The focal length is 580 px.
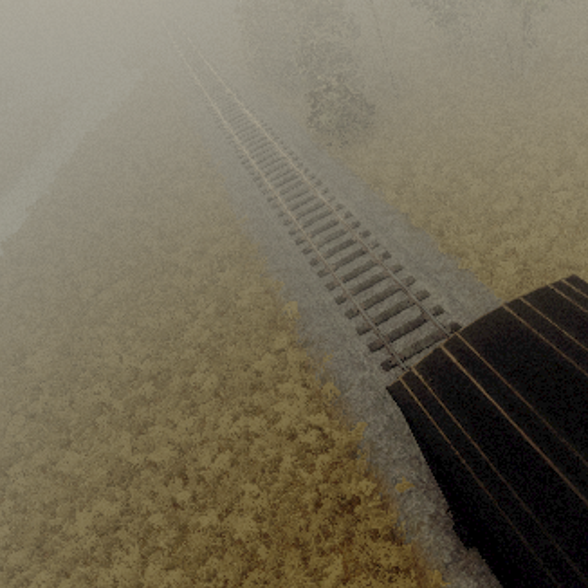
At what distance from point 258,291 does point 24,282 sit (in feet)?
53.4

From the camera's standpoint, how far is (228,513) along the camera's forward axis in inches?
600

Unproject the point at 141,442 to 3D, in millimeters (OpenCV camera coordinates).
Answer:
(-4421, 4544, 18030)

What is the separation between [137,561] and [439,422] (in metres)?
10.8

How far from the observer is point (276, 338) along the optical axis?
19.2m

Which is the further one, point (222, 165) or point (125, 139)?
point (125, 139)

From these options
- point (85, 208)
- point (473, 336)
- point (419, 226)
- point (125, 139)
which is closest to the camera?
point (473, 336)

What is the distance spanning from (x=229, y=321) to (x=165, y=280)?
6276 millimetres

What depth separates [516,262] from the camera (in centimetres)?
1725

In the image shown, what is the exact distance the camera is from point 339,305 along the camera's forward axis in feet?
62.3

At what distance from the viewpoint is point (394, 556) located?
1160 cm

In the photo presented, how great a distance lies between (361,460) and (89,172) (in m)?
35.0

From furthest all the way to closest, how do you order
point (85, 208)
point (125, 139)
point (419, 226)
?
point (125, 139), point (85, 208), point (419, 226)

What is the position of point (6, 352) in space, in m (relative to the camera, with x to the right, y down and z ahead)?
(-12.02, 2.70, 27.24)

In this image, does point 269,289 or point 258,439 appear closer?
point 258,439

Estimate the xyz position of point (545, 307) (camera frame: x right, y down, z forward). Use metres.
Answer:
(3.73, 0.20, 8.05)

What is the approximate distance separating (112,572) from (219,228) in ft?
54.3

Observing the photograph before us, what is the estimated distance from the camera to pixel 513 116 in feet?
82.4

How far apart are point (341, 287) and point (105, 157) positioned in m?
30.5

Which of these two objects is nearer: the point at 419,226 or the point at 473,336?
the point at 473,336

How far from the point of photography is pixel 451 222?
20433 mm
